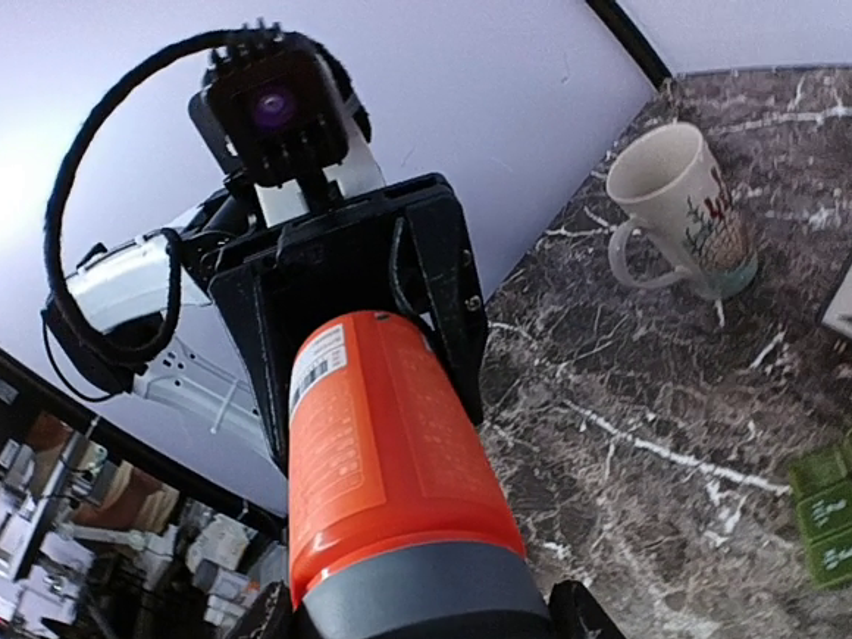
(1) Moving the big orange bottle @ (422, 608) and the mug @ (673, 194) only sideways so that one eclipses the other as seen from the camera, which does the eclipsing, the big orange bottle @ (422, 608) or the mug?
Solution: The big orange bottle.
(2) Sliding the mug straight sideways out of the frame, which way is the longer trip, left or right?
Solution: Left.
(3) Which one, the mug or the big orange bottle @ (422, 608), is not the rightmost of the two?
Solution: The big orange bottle.
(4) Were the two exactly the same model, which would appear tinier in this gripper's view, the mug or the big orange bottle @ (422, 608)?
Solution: The mug.
